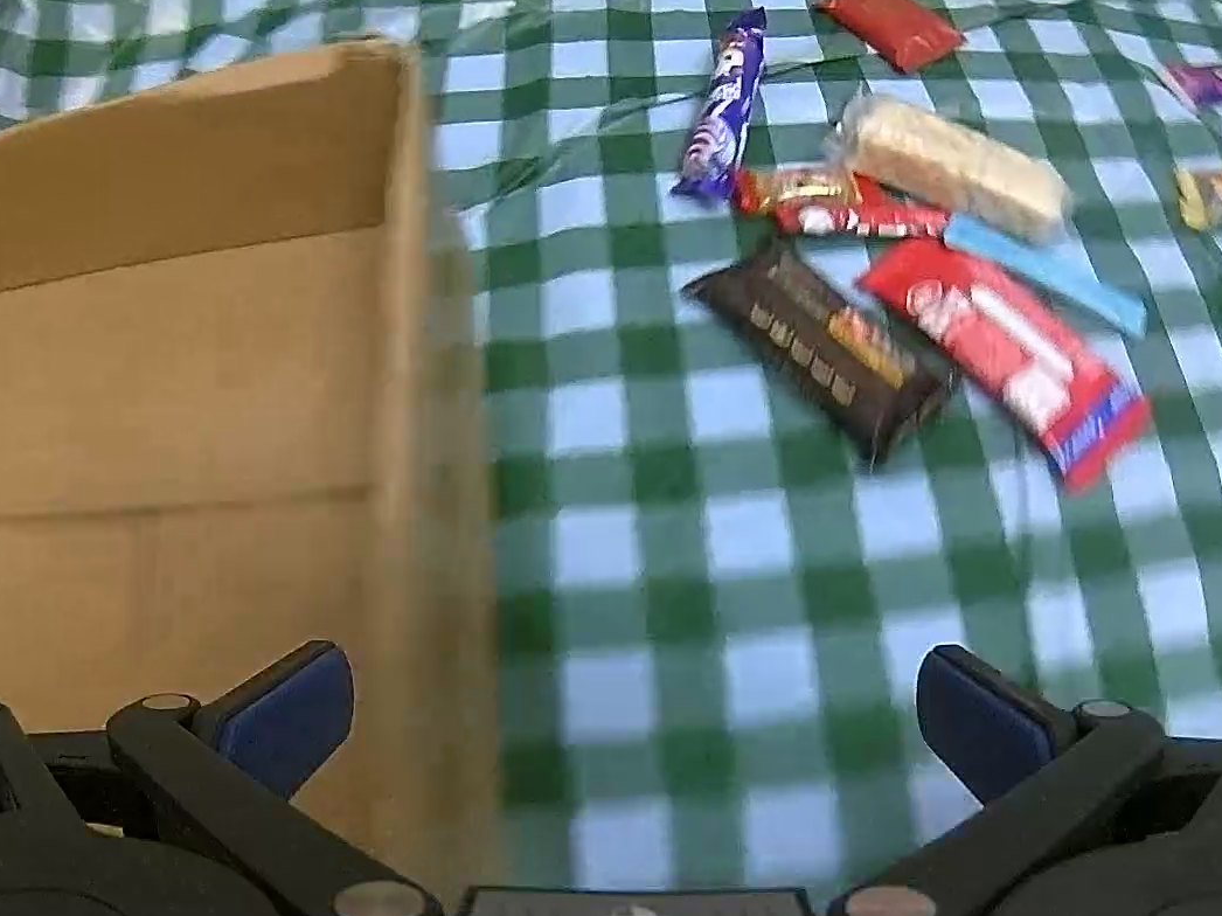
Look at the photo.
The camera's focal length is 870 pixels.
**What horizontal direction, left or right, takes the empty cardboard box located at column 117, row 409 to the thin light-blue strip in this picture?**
right

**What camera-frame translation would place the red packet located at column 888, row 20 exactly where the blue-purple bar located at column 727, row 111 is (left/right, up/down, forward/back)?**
left: 10.0 cm / down: 8.3 cm / back: 5.0 cm

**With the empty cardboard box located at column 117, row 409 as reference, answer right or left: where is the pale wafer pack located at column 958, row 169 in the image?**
right

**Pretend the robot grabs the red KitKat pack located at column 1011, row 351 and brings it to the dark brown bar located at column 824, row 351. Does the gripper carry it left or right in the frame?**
left

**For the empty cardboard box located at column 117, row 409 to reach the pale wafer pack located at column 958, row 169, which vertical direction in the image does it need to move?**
up

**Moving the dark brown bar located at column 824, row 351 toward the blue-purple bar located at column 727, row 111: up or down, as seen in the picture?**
up

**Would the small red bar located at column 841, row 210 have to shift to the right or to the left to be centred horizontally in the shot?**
left

